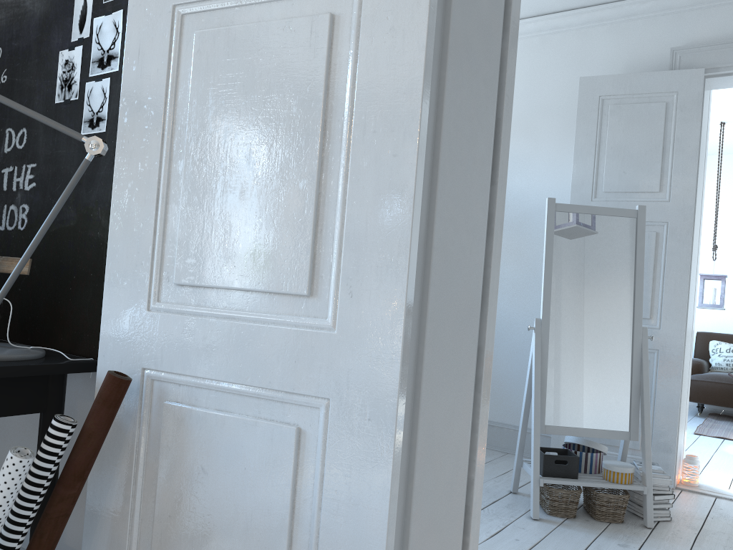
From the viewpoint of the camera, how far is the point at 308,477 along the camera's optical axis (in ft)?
3.56

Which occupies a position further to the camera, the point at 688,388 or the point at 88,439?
the point at 688,388

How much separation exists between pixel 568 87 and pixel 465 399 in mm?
3360

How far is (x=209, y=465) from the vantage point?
3.82 feet

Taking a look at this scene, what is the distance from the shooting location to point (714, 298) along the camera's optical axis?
5.82m

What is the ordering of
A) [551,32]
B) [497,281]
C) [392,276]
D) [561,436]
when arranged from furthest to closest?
[551,32]
[561,436]
[497,281]
[392,276]

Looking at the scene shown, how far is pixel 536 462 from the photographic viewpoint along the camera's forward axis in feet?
9.51

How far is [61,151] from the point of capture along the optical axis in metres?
1.64

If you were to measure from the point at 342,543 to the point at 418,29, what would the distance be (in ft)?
2.77

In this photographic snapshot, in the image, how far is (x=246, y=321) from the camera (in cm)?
115

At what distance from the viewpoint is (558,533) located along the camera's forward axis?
107 inches

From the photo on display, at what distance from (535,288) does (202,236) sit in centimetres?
321

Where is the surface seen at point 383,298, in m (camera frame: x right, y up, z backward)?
(0.03, -0.02, -1.03)

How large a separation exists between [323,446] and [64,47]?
50.7 inches

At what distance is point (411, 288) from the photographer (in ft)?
3.37

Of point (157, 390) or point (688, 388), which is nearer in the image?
point (157, 390)

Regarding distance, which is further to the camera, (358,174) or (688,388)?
(688,388)

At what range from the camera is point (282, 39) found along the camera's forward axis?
3.73ft

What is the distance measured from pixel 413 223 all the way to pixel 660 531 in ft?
8.19

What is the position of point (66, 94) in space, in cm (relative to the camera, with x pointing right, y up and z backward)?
(-77, 49, -164)

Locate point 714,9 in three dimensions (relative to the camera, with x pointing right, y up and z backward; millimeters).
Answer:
(1964, 1565, -3587)

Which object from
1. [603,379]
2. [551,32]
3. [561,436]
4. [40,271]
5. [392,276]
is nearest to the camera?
[392,276]

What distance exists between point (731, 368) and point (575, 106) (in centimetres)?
394
